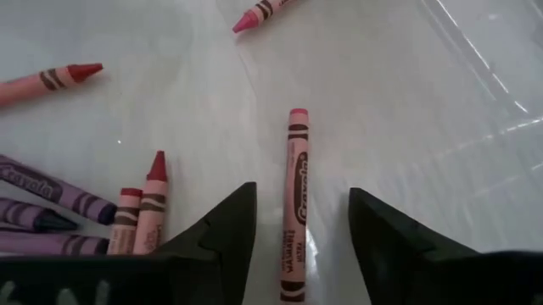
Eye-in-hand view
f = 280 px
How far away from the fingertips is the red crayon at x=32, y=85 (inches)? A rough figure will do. 5 inches
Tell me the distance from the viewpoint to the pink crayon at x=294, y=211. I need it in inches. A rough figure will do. 4 inches
